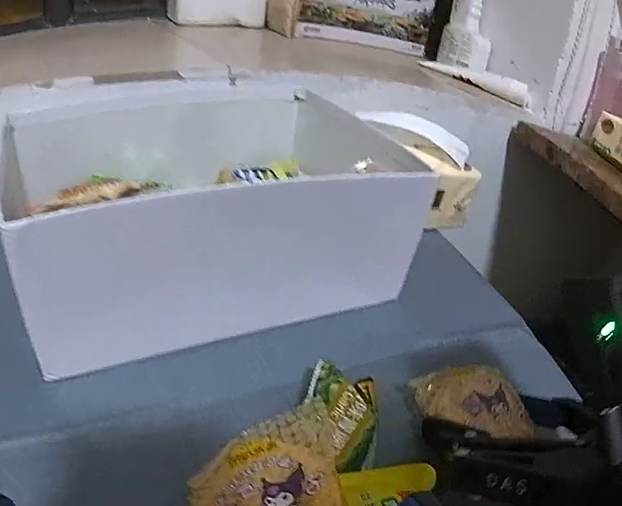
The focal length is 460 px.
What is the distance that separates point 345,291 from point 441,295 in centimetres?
11.8

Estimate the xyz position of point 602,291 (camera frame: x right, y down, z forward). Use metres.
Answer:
(0.127, 0.007, 0.170)

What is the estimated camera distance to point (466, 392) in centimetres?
27.7

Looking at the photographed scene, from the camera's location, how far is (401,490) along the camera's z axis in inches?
8.56

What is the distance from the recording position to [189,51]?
0.53 m

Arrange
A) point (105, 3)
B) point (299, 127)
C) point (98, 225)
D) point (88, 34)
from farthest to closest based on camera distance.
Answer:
point (105, 3)
point (88, 34)
point (299, 127)
point (98, 225)

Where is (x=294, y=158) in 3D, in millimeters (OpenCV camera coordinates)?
(-14, -102, 489)

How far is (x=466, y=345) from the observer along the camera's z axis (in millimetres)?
363

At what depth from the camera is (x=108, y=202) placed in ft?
0.68

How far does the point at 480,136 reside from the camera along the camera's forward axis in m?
0.67

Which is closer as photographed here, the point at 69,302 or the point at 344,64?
the point at 69,302

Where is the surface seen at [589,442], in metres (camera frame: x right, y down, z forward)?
(0.136, 0.075, 0.174)

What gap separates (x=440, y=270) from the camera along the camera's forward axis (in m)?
0.45

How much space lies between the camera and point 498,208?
782mm

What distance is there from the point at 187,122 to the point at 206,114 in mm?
20

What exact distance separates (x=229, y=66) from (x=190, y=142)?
115 millimetres

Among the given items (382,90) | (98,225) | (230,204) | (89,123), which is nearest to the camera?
(98,225)

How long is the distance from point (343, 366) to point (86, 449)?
178 mm

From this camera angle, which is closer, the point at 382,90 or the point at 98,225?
the point at 98,225

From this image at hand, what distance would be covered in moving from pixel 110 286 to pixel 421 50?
0.87 meters

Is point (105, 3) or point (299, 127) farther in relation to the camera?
point (105, 3)

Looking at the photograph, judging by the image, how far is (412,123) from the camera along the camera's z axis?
45.5 centimetres

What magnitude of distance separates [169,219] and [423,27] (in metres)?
0.84
